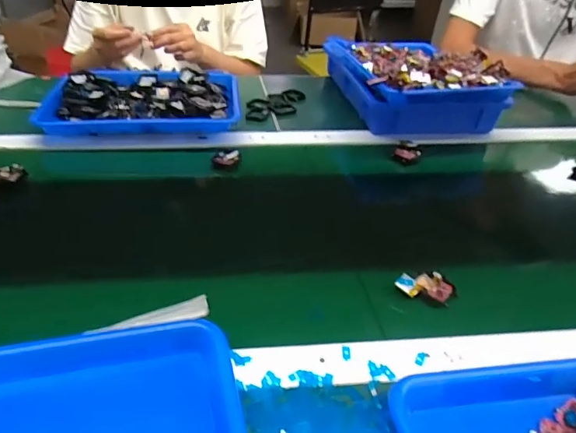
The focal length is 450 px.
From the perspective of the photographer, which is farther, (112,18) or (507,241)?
(507,241)

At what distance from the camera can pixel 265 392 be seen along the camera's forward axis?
1.234 feet

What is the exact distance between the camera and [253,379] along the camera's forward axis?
38.4 centimetres

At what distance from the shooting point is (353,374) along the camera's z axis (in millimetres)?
399

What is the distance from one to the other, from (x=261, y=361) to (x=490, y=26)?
104.4 centimetres

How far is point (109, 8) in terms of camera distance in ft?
3.185

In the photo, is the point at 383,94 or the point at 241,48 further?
the point at 241,48

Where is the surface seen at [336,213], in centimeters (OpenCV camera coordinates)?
(15.0, -0.9, 144.3)

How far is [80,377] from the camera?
1.229 feet

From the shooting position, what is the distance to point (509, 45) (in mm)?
1109

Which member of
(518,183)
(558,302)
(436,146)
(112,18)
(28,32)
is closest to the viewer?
(436,146)

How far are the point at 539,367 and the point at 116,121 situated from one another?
62.8 cm

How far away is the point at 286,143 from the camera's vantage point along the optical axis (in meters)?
0.757

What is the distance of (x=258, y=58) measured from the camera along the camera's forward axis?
1080 millimetres

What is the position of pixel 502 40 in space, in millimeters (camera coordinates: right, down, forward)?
(504, -417, 1109)

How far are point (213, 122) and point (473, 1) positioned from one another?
28.12 inches

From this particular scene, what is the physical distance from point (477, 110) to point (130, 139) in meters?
0.565

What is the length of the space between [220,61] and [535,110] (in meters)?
0.657

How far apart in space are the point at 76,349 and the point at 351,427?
0.794ft

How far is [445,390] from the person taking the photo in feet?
1.223

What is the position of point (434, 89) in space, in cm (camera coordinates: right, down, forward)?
(21.9, -19.1, 70.1)

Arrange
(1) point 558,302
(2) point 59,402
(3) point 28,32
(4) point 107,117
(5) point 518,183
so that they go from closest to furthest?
(2) point 59,402
(4) point 107,117
(1) point 558,302
(5) point 518,183
(3) point 28,32

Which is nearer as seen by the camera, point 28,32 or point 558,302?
point 558,302
